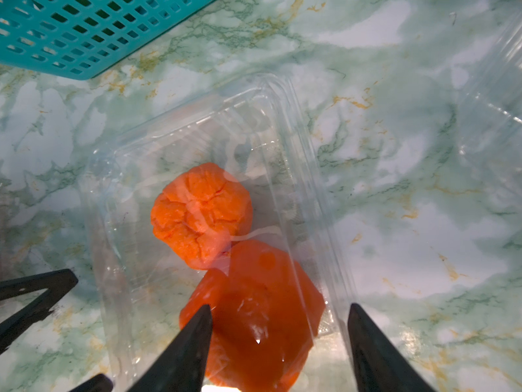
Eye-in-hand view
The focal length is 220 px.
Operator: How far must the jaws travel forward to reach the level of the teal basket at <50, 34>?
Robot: 0.124 m
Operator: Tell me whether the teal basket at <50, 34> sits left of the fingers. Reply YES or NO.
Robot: YES
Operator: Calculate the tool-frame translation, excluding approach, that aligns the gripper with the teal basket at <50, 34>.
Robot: left 0.162 m, up 0.112 m
